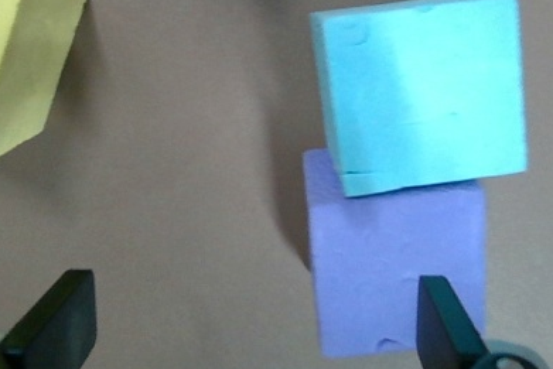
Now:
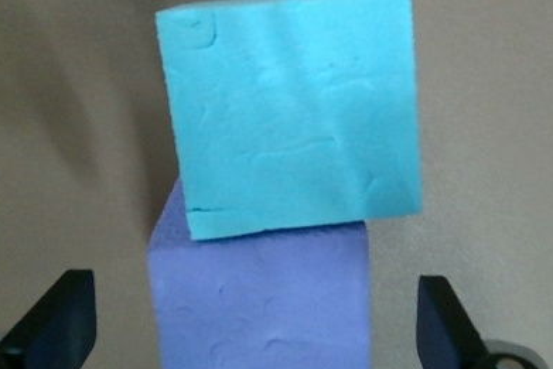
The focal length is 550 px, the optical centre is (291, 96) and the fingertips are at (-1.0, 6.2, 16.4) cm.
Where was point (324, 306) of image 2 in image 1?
[449, 249]
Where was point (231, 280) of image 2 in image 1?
[375, 229]
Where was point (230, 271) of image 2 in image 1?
[374, 222]
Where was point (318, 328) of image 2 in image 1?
[444, 268]
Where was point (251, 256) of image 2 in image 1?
[391, 209]
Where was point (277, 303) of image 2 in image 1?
[411, 248]
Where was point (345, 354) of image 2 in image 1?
[465, 289]
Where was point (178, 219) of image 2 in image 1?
[333, 181]
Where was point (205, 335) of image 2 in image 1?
[353, 276]
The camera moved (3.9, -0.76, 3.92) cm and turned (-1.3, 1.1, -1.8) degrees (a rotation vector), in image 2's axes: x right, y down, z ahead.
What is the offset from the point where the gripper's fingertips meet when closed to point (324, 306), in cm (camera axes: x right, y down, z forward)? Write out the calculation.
In image 1: (449, 249)
Lens distortion: small
With the camera's turn undone = (449, 249) rotated by (1.3, -1.1, 1.8) degrees = (432, 240)
Shift in x = 432 − 324 = 108 px
Pixels from centre = 432 − 291 = 141 px
Depth = (focal length × move right − pixels from centre × move ahead) / shift = (550 × 3.9 − 141 × 3.92) / 108 = (2145 − 552.72) / 108 = 1592.28 / 108 = 14.7 cm
Right of the camera = (x − centre x) × depth / focal length = (324 − 291) × 14.7 / 550 = 0.9 cm
Down from the camera = (y − centre y) × depth / focal length = (306 − 96) × 14.7 / 550 = 5.6 cm
Offset = (right, down, depth) − fingertips = (0.9, 5.6, 14.7) − (-1.0, 6.2, 16.4) = (1.9, -0.6, -1.7) cm
Between the fingers? yes
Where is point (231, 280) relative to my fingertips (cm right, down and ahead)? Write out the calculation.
In image 1: (375, 229)
Lens distortion: small
With the camera's turn undone = (375, 229) rotated by (1.3, -1.1, 1.8) degrees = (360, 218)
Shift in x = 360 − 231 = 129 px
Pixels from centre = 360 − 291 = 69 px
Depth = (focal length × move right − pixels from centre × move ahead) / shift = (550 × 3.9 − 69 × 3.92) / 129 = (2145 − 270.48) / 129 = 1874.52 / 129 = 14.5 cm
Right of the camera = (x − centre x) × depth / focal length = (231 − 291) × 14.5 / 550 = -1.6 cm
Down from the camera = (y − centre y) × depth / focal length = (280 − 96) × 14.5 / 550 = 4.9 cm
Offset = (right, down, depth) − fingertips = (-1.6, 4.9, 14.5) − (-1.0, 6.2, 16.4) = (-0.6, -1.3, -1.9) cm
Between the fingers? maybe
